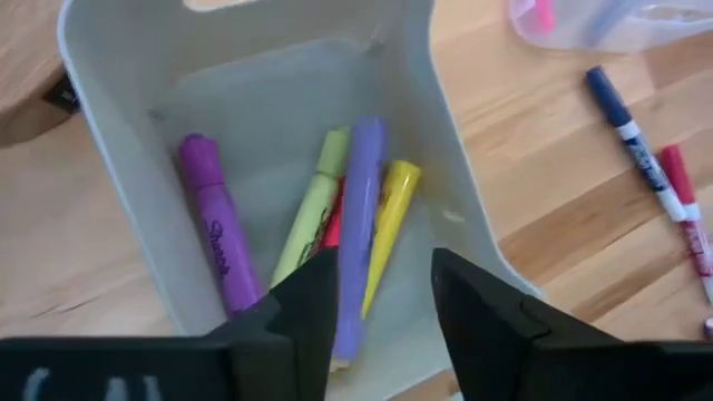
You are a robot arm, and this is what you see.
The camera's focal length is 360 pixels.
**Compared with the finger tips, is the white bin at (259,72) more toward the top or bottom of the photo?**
Top.

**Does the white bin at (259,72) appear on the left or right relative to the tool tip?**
Left.

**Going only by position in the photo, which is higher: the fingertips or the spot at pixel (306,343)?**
The fingertips.

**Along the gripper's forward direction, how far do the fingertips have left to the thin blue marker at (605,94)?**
Roughly 17 cm.

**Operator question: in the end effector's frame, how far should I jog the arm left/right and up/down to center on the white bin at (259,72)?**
7 cm to the left, 6 cm up.

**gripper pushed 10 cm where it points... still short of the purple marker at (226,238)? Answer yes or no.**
No.

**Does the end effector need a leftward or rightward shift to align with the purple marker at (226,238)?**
Left.

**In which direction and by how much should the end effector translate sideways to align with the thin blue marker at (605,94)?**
17 cm to the right.

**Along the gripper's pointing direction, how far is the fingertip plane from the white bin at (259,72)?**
Roughly 11 cm.

